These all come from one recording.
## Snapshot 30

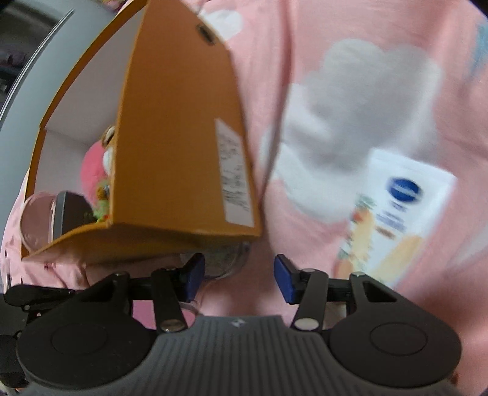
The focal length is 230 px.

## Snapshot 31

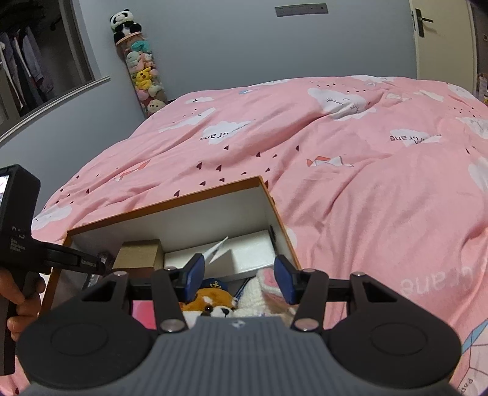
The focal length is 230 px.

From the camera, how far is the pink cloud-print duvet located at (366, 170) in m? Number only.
0.302
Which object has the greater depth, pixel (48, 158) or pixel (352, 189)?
pixel (48, 158)
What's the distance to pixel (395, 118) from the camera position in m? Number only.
0.537
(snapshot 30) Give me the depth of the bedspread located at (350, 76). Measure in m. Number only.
0.111
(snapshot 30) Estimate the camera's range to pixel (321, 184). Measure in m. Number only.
0.151
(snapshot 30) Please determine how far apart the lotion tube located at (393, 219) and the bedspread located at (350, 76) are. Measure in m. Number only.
0.088
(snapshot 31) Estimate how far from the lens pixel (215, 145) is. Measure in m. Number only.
0.570
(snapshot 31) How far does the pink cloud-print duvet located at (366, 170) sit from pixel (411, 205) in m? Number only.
0.098
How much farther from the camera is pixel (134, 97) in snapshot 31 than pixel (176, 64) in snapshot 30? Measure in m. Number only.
1.713
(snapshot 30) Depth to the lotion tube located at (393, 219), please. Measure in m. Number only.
0.103
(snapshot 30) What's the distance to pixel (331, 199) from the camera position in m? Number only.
0.147
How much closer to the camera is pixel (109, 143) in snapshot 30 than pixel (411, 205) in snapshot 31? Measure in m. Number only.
0.041
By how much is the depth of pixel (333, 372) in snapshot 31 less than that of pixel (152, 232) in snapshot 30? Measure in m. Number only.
0.049
